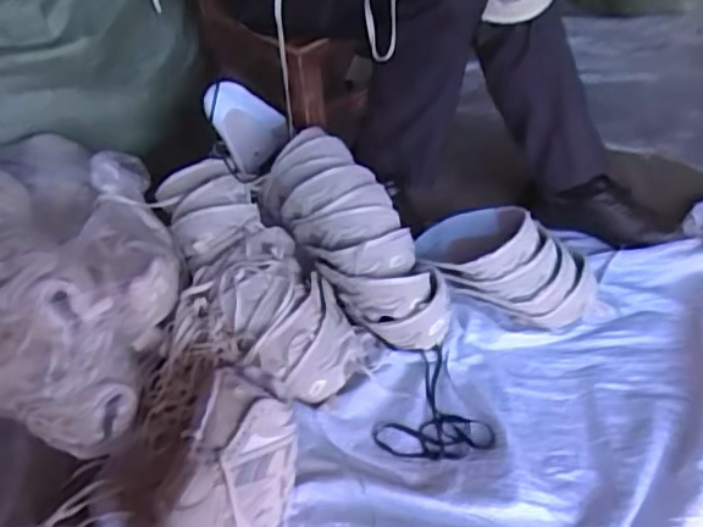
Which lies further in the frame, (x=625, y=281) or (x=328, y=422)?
(x=625, y=281)

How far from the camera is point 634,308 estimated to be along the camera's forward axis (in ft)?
3.427

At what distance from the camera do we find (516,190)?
3.687ft

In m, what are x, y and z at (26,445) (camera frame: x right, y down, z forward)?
(-0.423, 0.237, 0.902)

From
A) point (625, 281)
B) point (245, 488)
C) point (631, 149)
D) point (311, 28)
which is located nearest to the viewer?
point (245, 488)

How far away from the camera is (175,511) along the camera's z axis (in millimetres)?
761

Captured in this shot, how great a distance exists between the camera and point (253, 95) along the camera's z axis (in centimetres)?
107.8

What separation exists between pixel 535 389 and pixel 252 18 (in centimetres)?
66.5

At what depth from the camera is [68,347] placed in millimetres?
849

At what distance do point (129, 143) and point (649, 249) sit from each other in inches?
34.32

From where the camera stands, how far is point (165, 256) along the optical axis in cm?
91.3

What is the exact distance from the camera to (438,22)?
795 mm

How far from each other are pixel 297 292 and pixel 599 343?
0.456 metres

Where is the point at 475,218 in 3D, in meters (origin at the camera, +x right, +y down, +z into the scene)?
(0.190, -0.069, 1.048)

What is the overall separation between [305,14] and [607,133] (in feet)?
2.318

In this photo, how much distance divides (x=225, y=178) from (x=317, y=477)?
448 mm

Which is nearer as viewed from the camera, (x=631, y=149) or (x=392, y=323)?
(x=392, y=323)

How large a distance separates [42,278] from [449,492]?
0.557 meters

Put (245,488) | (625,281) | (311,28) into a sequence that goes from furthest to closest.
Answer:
1. (625,281)
2. (311,28)
3. (245,488)

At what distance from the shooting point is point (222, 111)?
106.5 cm

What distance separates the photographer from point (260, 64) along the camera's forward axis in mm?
1073

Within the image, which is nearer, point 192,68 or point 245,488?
point 245,488

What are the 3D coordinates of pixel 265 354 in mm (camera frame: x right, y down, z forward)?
(-108, 114, 867)
